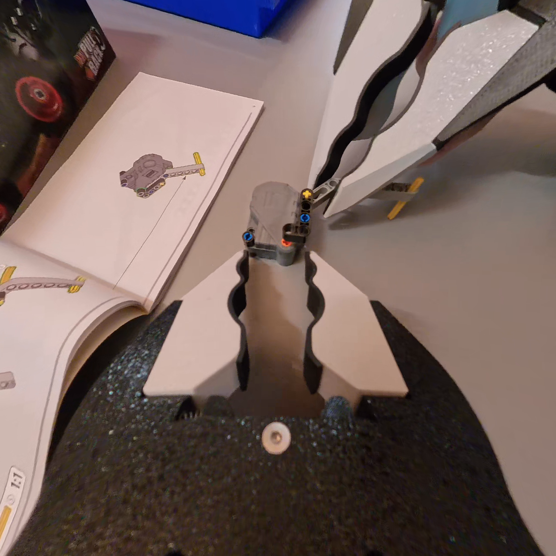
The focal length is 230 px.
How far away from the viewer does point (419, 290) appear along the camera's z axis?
15.5cm

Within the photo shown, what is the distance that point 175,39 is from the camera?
0.787ft

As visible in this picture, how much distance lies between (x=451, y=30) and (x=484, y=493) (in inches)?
5.87

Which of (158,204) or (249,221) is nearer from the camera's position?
(249,221)

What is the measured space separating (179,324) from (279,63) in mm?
268

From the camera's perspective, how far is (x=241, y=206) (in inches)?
7.03

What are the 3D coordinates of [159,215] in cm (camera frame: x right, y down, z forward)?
(-8.8, -4.6, 17.3)

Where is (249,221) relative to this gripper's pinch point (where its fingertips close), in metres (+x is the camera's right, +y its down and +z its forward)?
(-0.019, -0.023, -0.001)

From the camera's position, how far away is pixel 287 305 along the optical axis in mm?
153

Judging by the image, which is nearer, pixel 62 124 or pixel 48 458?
pixel 48 458

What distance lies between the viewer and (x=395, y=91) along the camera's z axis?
0.455ft

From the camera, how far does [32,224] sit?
17.0 cm

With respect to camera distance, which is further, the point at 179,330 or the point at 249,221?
the point at 249,221

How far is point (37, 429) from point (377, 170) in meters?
0.21

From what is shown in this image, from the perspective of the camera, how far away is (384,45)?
10.6 cm

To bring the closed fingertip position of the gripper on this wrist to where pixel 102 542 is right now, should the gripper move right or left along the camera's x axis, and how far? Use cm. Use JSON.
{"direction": "left", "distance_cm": 2.8}

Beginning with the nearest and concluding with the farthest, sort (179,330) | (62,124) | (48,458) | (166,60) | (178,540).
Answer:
(178,540)
(179,330)
(48,458)
(62,124)
(166,60)

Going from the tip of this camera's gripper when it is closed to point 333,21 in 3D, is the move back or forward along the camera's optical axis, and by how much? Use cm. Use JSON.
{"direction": "forward", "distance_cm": 9.3}

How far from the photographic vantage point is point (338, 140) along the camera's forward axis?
0.424ft

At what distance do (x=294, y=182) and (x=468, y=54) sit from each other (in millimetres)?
112

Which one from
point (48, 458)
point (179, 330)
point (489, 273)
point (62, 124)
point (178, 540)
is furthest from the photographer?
point (62, 124)

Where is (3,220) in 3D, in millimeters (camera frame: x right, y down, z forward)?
(-202, -42, 172)

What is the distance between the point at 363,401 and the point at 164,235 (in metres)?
0.16

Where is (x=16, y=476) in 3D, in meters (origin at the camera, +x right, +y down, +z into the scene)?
(-0.129, 0.098, 0.115)

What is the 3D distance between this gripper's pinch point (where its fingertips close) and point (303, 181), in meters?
0.07

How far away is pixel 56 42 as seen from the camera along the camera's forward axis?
181 millimetres

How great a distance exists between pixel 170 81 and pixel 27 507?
31.3 centimetres
